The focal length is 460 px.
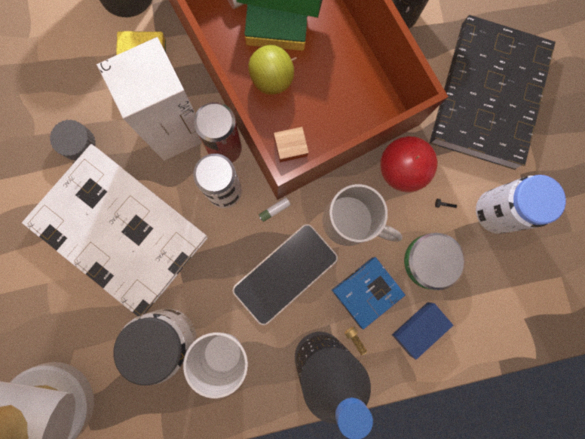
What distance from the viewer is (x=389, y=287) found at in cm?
68.6

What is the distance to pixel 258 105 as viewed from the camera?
733 mm

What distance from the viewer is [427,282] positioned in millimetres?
681

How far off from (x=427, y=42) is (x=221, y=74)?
1.182 ft

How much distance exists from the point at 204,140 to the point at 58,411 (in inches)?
15.05

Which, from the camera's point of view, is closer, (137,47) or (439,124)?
(137,47)

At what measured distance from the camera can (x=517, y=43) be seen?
73.6 centimetres

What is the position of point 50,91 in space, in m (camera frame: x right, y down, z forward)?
(-0.377, -0.199, 0.724)

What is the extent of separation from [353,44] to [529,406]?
4.086ft

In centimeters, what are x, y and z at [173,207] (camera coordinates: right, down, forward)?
(-18.2, -1.9, 71.2)

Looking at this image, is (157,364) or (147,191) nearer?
(157,364)

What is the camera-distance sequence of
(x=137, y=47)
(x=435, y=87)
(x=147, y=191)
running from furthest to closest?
(x=147, y=191), (x=435, y=87), (x=137, y=47)

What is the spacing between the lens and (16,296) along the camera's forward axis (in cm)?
68.7

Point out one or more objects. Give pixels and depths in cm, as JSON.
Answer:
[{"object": "cap", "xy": [71, 139], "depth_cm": 68.5}, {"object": "can", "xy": [218, 180], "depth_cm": 58.4}, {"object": "jar", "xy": [153, 346], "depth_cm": 57.8}, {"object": "book", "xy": [115, 230], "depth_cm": 68.0}]

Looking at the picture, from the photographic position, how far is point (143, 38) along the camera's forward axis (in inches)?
28.11

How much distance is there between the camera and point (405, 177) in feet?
2.18

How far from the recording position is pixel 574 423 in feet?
4.63

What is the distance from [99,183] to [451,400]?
120.7 cm
